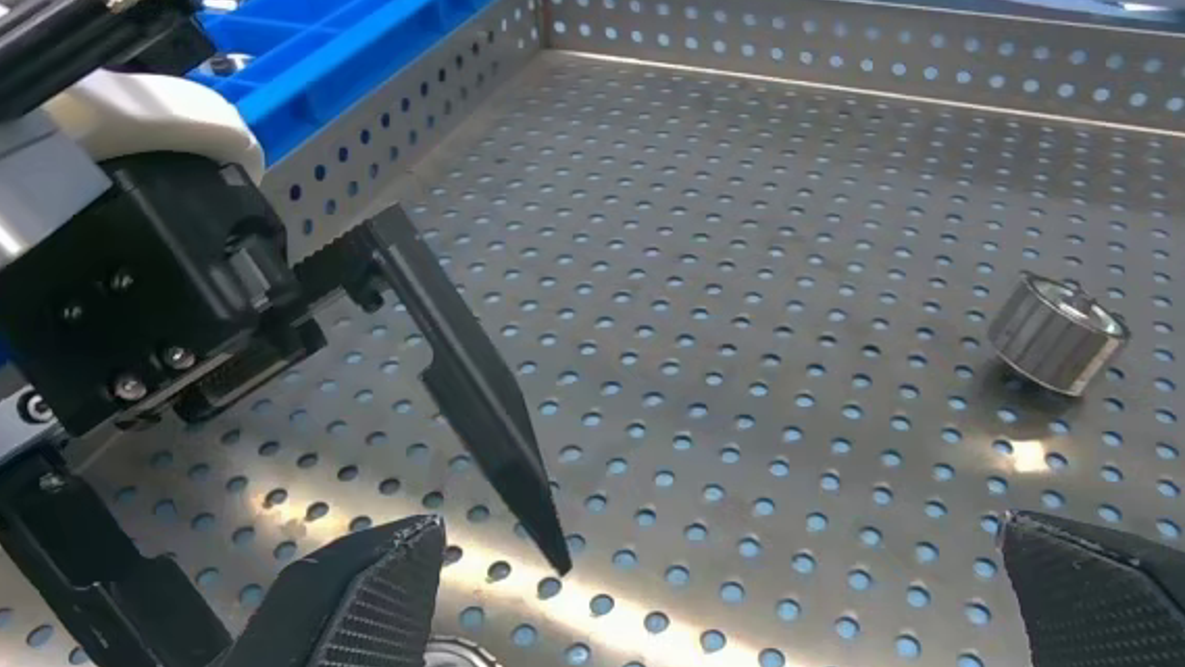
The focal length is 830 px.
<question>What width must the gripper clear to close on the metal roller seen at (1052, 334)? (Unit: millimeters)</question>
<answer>36 millimeters.</answer>
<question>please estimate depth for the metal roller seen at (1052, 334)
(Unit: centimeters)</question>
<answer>25.9 centimeters.</answer>
